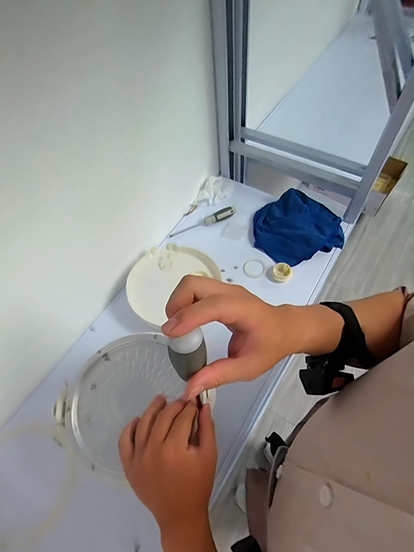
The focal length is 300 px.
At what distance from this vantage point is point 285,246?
0.75 meters

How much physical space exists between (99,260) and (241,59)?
1.953ft

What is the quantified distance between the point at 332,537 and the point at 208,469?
14.9cm

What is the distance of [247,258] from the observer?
762 millimetres

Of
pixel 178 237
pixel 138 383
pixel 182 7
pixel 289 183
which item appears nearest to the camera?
pixel 138 383

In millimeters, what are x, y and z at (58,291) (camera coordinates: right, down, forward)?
(-374, 41, 778)

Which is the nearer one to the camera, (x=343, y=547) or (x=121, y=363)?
(x=343, y=547)

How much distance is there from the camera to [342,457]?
26.4 centimetres

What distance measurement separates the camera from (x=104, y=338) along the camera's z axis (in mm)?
678

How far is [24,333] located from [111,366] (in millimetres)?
413

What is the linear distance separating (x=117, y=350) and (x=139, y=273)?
0.27 m

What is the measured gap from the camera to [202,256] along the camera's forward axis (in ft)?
2.41

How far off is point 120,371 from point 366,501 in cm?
33.2

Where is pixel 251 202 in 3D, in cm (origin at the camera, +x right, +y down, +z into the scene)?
(12.9, -20.8, 87.3)

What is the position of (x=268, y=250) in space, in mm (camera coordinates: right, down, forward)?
(157, -64, 760)

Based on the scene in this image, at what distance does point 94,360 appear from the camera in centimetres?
44.7

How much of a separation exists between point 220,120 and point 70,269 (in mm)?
546

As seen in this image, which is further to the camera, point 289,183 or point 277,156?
point 289,183

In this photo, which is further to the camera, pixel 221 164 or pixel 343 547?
pixel 221 164

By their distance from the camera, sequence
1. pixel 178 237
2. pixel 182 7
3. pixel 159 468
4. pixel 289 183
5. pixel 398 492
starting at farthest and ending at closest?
pixel 289 183 > pixel 178 237 > pixel 182 7 > pixel 159 468 > pixel 398 492

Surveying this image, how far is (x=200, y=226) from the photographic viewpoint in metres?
0.82

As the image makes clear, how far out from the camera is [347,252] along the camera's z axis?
1960 millimetres

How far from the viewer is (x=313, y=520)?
0.832 ft
